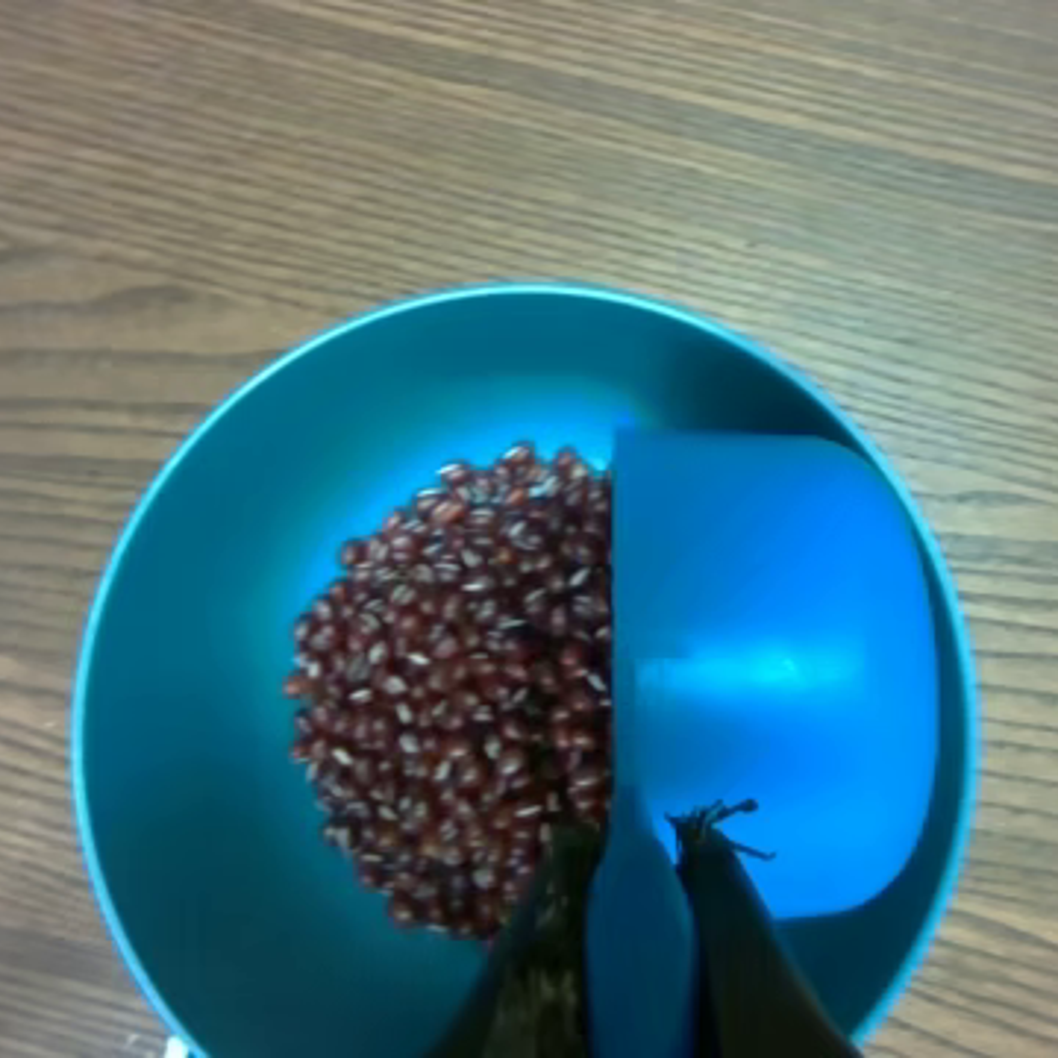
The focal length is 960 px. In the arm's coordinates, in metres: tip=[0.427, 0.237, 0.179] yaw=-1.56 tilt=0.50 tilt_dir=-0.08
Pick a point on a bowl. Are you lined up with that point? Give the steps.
Bowl: at (268, 956)
Where the gripper would land: (639, 684)
Gap right in the image ≈ -0.077 m
Gap up in the image ≈ -0.048 m
Image right, in the arm's axes = (cos(yaw), sin(yaw)) = (cos(-1.56), sin(-1.56)) = (0.011, -1.000)
Image up, in the arm's axes = (-sin(yaw), cos(yaw)) = (1.000, 0.011)
Move = gap right × image right + gap up × image up = -0.077 × (0.011, -1.000) + (-0.048) × (1.000, 0.011) = (-0.049, 0.076) m
Goal = tip + move = (0.427, 0.237) + (-0.049, 0.076) = (0.378, 0.313) m
Distance to move = √((-0.049)² + 0.076²) = 0.090 m
Lined up (within 0.02 m)? 0.090 ≥ 0.02, so no
